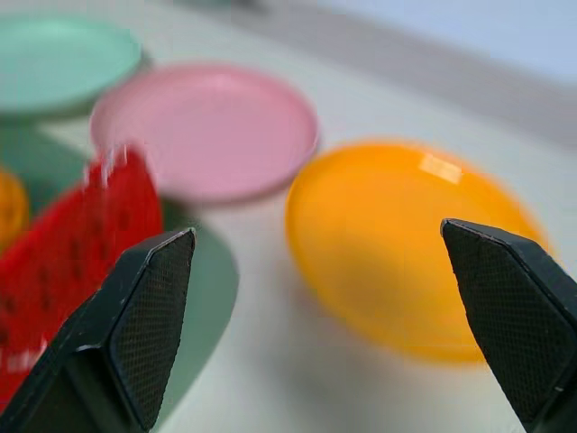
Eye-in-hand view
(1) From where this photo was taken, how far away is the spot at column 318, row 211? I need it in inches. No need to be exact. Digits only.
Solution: 11
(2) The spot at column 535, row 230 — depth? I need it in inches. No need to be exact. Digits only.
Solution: 11
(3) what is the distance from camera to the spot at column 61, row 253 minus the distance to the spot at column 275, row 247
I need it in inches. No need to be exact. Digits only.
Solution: -4
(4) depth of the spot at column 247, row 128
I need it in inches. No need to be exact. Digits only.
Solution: 14
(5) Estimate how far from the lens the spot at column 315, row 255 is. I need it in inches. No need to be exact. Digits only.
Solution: 10
